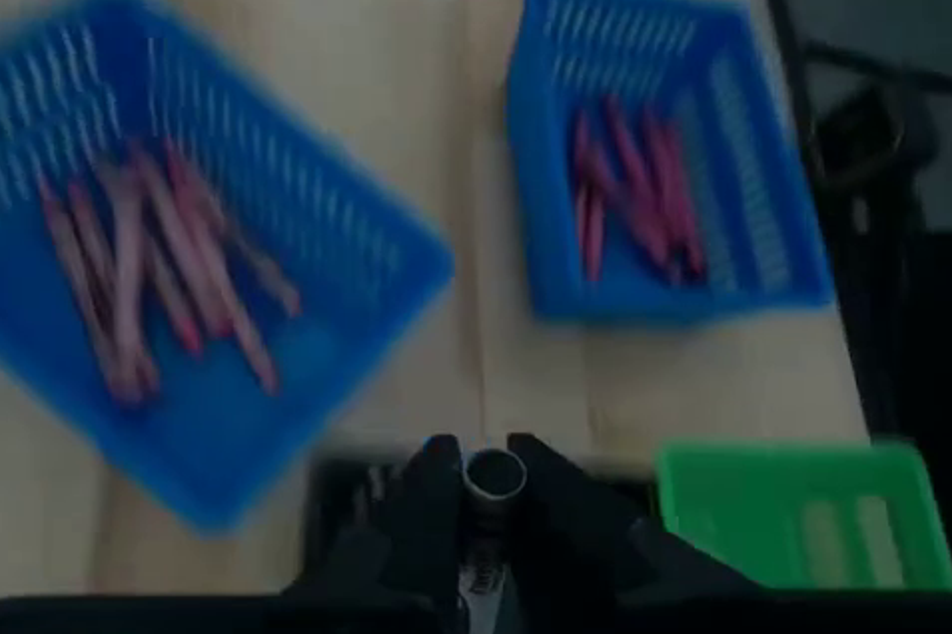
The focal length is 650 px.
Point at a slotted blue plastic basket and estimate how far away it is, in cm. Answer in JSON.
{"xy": [96, 76], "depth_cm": 22.8}
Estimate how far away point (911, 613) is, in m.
0.035
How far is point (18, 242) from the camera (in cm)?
22.9
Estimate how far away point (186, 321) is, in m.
0.230
